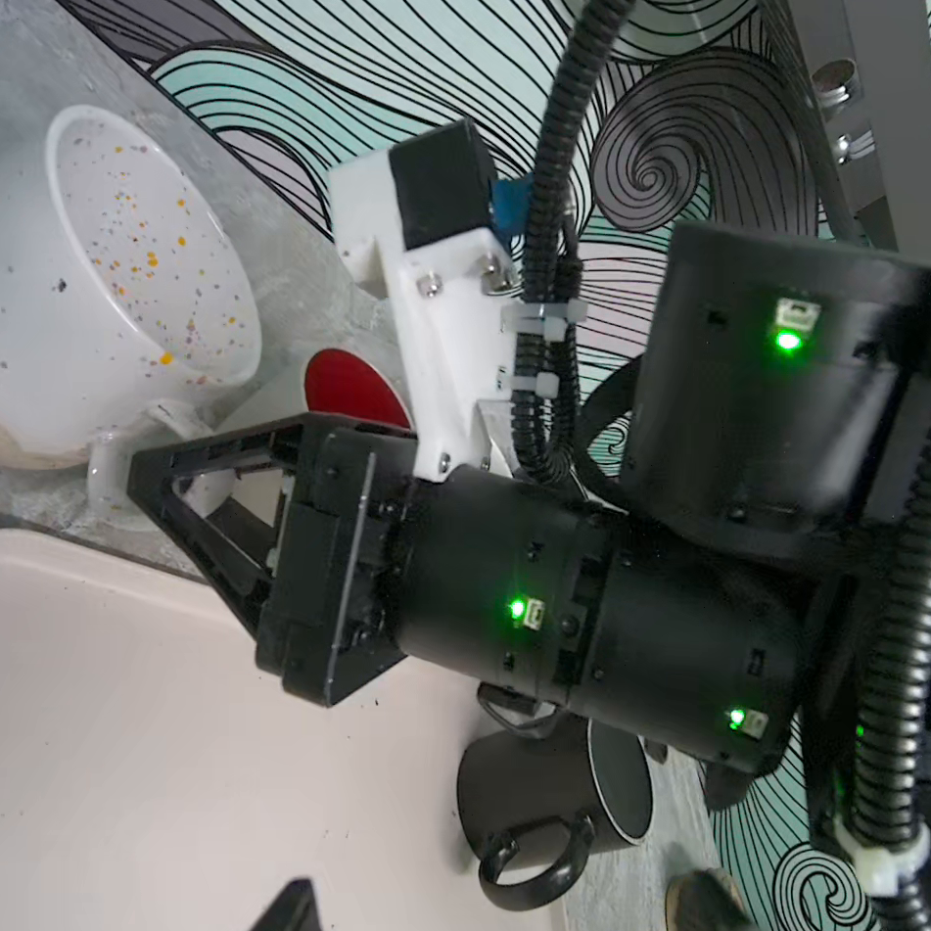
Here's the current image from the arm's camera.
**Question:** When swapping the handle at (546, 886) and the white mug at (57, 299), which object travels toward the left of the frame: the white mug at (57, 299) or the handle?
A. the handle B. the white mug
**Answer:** A.

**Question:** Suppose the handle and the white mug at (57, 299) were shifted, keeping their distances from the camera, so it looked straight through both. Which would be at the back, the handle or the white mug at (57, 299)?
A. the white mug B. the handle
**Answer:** B.

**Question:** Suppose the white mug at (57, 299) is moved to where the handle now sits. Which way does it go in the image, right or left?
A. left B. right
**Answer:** B.

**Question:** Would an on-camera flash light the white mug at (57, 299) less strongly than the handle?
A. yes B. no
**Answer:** B.

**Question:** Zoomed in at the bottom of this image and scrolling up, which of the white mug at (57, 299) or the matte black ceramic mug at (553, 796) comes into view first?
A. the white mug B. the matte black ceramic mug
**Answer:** B.

